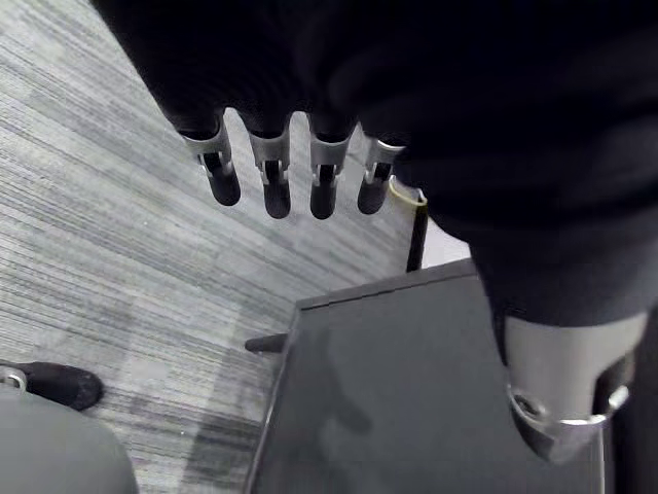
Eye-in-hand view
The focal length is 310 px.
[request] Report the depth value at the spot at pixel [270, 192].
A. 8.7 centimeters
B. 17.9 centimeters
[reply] B
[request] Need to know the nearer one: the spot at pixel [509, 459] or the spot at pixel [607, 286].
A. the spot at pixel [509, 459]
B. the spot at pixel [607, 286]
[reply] B
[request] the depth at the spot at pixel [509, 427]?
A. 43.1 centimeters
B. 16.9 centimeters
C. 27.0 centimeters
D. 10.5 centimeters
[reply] B
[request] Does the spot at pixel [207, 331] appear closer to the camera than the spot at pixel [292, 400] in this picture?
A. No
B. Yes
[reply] A
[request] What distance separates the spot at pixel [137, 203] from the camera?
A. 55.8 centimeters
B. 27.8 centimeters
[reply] A
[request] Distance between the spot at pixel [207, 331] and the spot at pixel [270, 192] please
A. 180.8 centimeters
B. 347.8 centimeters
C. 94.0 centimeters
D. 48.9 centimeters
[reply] D
